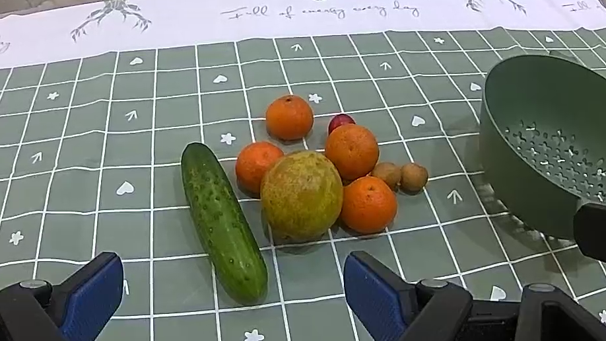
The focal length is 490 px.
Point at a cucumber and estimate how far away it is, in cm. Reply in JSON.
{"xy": [222, 221], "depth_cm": 35.7}
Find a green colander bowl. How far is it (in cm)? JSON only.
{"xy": [571, 145], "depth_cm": 43.2}
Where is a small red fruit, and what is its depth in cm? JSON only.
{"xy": [341, 121], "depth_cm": 44.6}
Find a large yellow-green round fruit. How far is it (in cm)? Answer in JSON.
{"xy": [302, 195], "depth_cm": 34.7}
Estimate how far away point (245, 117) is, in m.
0.490
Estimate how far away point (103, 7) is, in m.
0.680
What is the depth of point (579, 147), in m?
0.427
